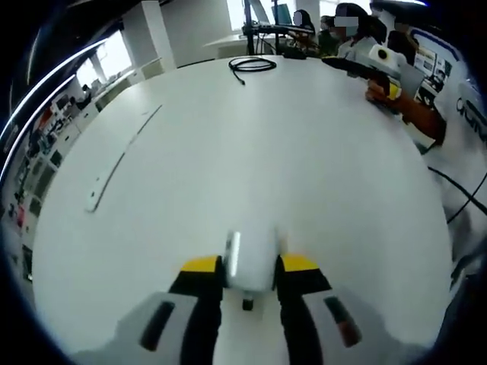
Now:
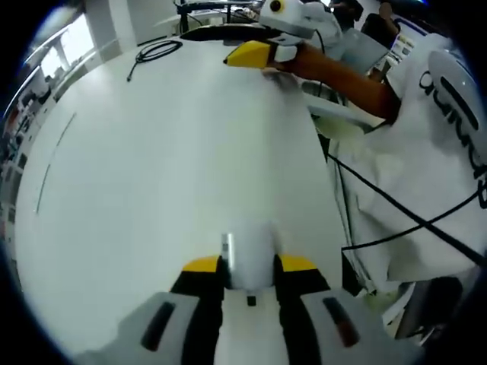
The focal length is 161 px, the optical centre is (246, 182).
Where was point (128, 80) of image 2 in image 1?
[241, 84]
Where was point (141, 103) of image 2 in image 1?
[290, 108]
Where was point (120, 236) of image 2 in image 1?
[345, 234]
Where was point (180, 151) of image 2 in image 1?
[368, 159]
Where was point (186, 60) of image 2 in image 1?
[301, 79]
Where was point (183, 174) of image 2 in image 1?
[379, 176]
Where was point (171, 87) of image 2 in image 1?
[314, 102]
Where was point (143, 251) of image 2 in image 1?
[372, 241]
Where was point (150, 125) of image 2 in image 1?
[324, 131]
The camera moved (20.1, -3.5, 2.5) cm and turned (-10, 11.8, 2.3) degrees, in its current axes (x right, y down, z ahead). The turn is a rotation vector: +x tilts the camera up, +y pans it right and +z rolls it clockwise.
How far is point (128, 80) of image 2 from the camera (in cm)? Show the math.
Match in image 1: (241, 84)
Lens distortion: too large to triangulate
Depth by eye: about 24.9 cm
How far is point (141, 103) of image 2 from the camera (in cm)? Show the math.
Match in image 1: (290, 108)
Lens distortion: too large to triangulate
Depth by eye: about 20.7 cm
